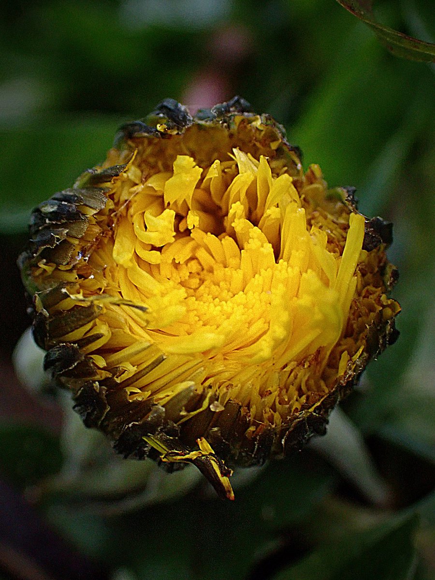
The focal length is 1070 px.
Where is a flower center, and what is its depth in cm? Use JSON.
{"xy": [224, 285], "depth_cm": 8.3}
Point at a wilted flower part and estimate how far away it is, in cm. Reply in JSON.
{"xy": [206, 292], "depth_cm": 8.3}
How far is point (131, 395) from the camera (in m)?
0.077
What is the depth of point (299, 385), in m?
0.078
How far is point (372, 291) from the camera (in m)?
0.079
